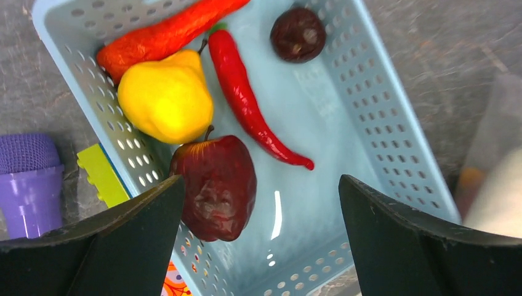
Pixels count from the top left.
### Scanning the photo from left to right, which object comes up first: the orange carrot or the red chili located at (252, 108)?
The orange carrot

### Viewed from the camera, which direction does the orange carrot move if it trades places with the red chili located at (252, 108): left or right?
Right

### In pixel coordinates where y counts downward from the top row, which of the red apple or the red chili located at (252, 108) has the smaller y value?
The red chili

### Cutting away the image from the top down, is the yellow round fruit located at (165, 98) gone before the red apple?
Yes

